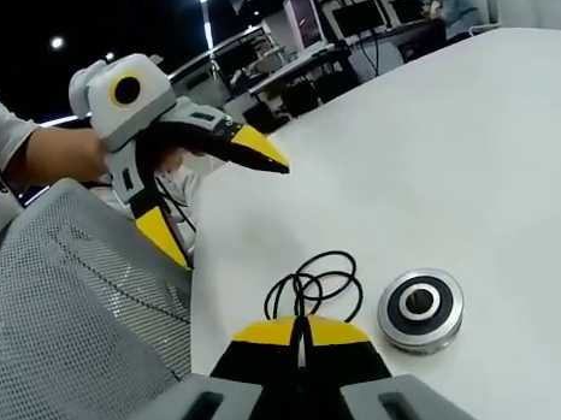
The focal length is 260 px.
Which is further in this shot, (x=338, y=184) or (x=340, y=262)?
(x=338, y=184)

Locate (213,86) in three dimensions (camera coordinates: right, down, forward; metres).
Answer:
(-1.215, -2.192, 4.050)

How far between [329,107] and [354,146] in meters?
0.24

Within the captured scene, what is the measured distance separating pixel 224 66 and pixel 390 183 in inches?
133.56

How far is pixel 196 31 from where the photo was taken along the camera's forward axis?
3.55 m

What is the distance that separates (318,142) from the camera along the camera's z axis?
36.4cm

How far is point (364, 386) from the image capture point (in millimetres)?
52

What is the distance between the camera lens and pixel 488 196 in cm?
13.2

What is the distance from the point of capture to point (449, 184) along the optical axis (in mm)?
163

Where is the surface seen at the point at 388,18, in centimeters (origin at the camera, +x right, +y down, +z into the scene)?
(156.7, -280.9, 271.3)

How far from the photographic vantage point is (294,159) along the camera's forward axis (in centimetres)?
35.8

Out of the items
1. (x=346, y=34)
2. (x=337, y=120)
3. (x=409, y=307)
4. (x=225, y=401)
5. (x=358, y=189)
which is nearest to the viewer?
(x=225, y=401)

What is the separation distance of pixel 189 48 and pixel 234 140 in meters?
5.12

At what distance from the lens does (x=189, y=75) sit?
416.8 cm

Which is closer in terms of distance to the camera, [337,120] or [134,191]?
[134,191]

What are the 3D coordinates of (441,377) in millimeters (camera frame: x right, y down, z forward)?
(69, 75, 77)

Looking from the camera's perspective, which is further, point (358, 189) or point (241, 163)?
point (358, 189)

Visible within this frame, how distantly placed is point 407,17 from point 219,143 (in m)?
3.33

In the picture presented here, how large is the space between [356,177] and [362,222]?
0.07 metres

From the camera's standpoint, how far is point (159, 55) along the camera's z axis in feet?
11.87

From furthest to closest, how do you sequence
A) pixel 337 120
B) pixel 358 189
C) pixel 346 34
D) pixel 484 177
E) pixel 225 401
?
pixel 346 34
pixel 337 120
pixel 358 189
pixel 484 177
pixel 225 401

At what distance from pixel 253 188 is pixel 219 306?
7.50 inches

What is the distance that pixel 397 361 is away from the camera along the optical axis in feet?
0.31
